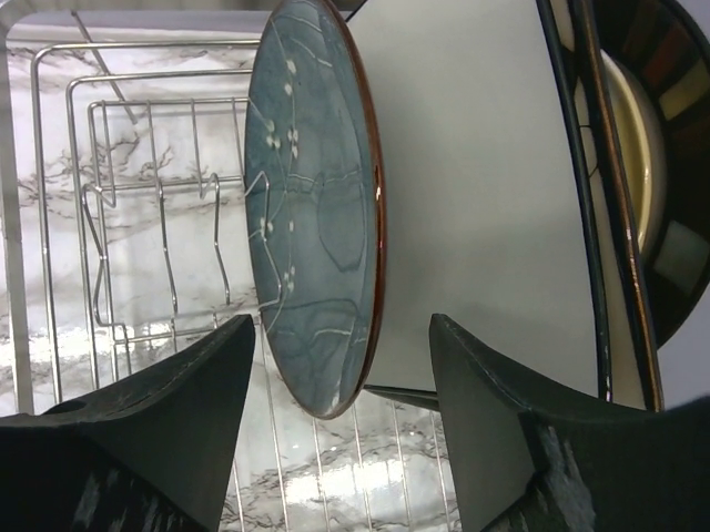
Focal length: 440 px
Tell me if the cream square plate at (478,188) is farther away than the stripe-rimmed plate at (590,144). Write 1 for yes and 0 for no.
1
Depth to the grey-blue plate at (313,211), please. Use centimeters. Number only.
22.7
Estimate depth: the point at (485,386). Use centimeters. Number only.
8.5
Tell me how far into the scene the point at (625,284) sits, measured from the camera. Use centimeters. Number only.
14.4
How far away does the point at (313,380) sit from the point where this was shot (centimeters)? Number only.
22.6
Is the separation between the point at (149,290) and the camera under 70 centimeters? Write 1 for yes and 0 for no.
1
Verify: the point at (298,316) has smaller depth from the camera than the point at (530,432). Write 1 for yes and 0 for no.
0
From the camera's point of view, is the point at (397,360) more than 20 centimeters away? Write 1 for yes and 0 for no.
1
